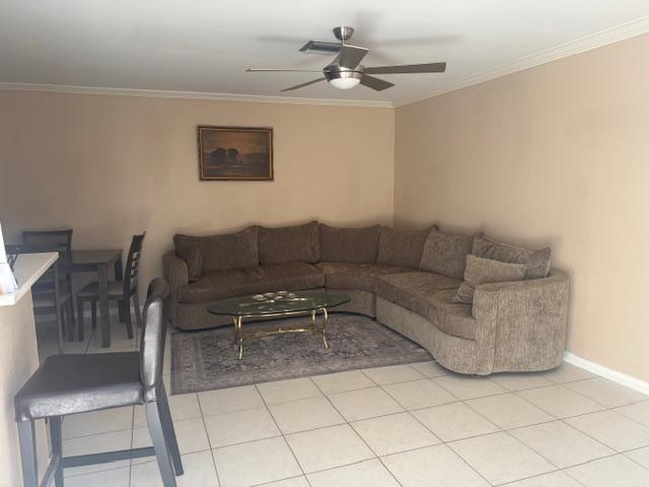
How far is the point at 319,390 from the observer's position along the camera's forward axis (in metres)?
3.27

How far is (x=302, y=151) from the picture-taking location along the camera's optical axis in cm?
577

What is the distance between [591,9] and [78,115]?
4542 millimetres

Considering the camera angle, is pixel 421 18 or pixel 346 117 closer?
pixel 421 18

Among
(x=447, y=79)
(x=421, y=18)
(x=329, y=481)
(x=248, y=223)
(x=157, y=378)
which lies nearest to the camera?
(x=157, y=378)

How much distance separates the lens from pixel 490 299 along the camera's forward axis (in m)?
3.28

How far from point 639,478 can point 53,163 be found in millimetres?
5301

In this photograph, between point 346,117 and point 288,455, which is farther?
point 346,117

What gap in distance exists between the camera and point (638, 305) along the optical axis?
3184 millimetres

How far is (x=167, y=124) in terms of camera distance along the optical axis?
516cm

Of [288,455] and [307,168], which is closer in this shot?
[288,455]

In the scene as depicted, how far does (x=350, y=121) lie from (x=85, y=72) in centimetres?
297

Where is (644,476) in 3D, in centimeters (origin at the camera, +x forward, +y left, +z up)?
(229, -153, -111)

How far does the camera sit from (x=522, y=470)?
2.34 m

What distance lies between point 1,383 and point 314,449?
1.51 metres

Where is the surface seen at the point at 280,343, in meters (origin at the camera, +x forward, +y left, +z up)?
(4.15, 0.38, -0.86)

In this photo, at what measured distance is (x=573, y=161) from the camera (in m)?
3.60

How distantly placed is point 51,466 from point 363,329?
2.93 m

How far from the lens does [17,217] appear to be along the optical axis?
4.79 m

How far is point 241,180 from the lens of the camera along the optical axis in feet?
18.1

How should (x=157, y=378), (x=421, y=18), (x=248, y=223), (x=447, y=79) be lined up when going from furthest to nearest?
(x=248, y=223) → (x=447, y=79) → (x=421, y=18) → (x=157, y=378)

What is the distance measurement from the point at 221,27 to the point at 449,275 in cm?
296

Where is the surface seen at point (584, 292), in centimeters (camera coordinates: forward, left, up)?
(355, -192, -36)
